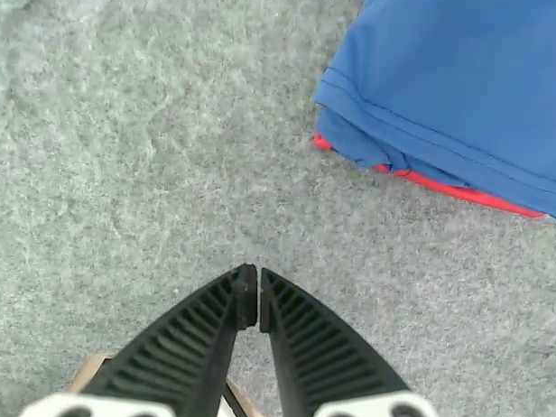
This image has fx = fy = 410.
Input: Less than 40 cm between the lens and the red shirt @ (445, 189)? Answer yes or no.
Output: yes
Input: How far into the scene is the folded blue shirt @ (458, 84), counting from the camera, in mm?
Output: around 212 mm
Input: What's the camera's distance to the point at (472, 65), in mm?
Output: around 211 mm
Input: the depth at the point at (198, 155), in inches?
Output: around 9.5 in
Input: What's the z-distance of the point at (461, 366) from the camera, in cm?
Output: around 28.5 cm
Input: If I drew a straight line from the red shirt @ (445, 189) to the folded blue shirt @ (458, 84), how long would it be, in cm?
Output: around 6.3 cm
